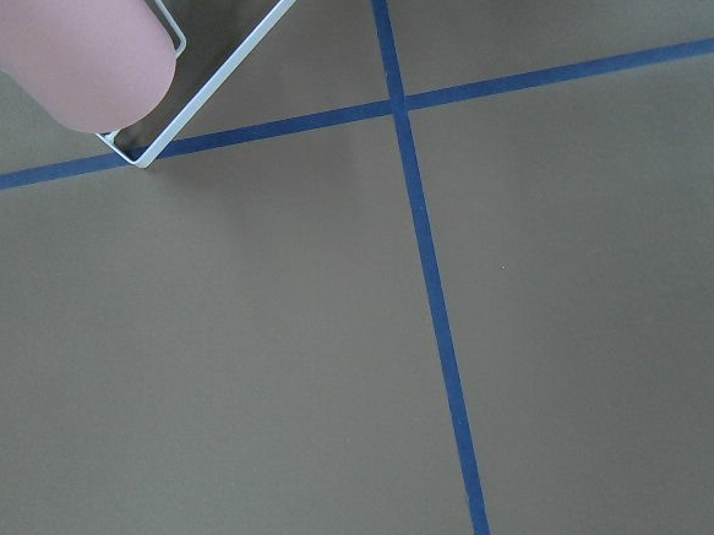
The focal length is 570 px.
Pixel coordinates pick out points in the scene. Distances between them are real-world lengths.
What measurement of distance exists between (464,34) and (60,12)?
0.774 feet

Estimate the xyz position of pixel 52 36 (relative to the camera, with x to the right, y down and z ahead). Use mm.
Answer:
(-132, -100, 246)

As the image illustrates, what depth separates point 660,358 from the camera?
1.169 ft

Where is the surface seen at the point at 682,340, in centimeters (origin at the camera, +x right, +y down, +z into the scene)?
(20.5, 4.6, 35.6)

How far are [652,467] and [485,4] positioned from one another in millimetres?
312

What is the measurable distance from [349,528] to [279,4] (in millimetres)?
335

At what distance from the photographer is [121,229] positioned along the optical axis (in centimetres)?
36.9

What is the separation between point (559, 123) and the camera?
1.190 ft

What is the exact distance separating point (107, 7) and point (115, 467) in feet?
0.887

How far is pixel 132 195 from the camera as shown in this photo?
0.370 m

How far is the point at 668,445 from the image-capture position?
13.96 inches

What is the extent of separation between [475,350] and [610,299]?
0.298ft

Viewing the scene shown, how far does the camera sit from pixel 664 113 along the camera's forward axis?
14.20 inches

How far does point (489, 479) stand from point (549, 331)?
3.95 inches

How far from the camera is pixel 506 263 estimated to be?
1.185 feet

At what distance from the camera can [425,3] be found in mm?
368

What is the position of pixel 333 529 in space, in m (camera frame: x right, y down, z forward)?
(-0.015, 0.165, 0.359)

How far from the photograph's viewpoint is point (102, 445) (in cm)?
36.5
